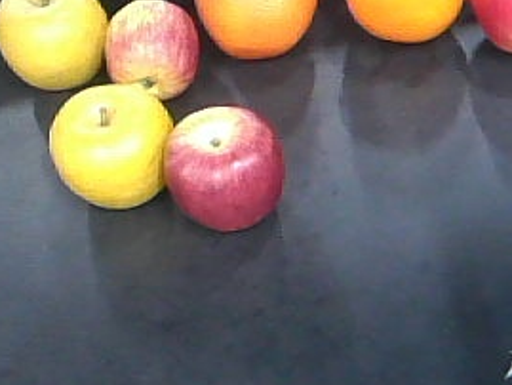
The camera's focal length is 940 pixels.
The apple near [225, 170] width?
around 7.4 centimeters
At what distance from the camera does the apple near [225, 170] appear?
around 58.3 centimeters
